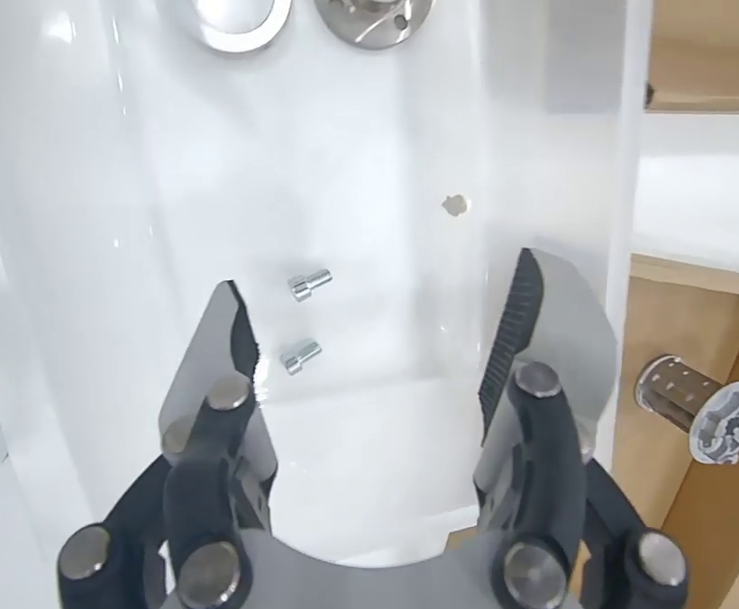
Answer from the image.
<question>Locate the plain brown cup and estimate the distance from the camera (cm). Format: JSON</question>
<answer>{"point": null, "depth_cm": null}</answer>
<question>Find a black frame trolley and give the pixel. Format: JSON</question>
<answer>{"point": null}</answer>
<question>What distance separates the white tray at (54, 164) from the camera (cm)? Round it. Format: JSON</question>
<answer>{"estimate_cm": 19}</answer>
